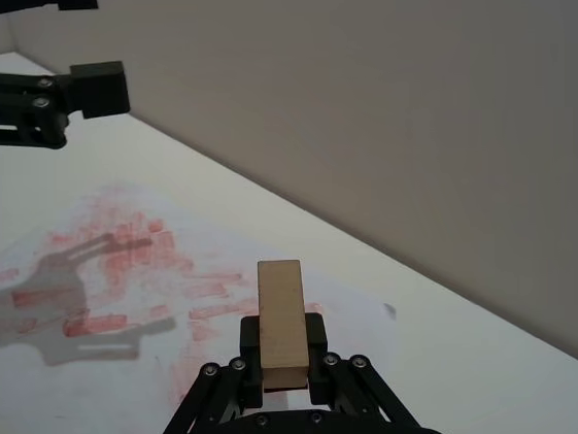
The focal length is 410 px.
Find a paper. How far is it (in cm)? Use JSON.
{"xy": [82, 331], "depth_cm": 27.9}
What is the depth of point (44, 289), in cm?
29.9
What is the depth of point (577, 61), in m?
0.221
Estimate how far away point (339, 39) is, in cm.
30.3
